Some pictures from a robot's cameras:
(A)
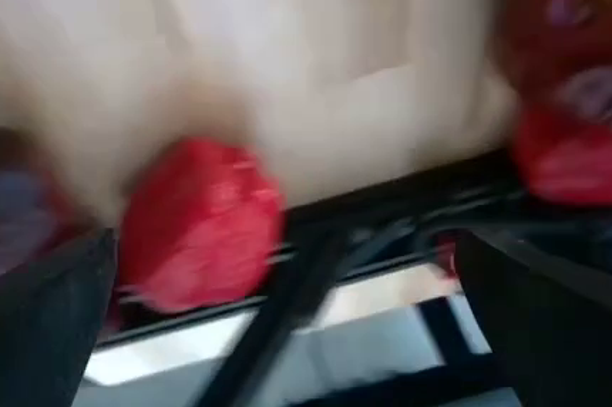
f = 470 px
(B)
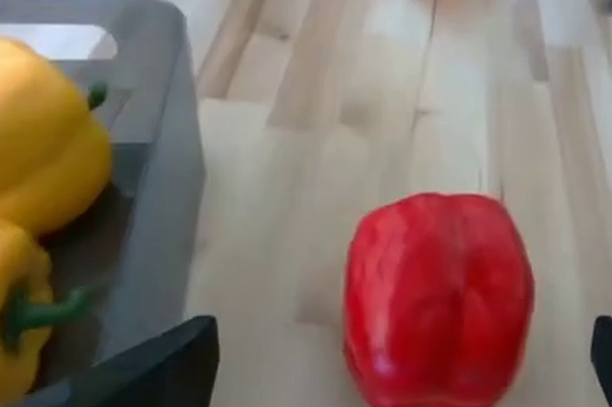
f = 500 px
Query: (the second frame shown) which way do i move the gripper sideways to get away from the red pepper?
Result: Left
